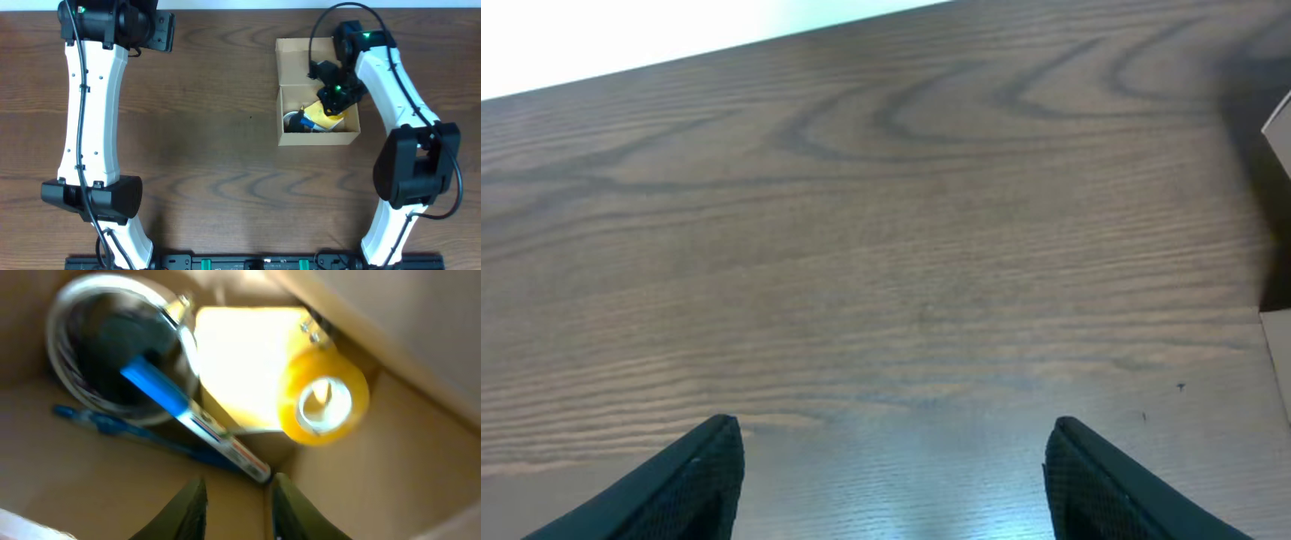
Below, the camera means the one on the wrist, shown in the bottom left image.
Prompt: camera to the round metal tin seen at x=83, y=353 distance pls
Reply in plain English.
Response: 6.3 inches from the camera.

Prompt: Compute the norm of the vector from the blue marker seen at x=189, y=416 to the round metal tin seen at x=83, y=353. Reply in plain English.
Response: About 3.3 inches.

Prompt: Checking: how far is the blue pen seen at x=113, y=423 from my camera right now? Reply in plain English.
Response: Close to 6.5 inches.

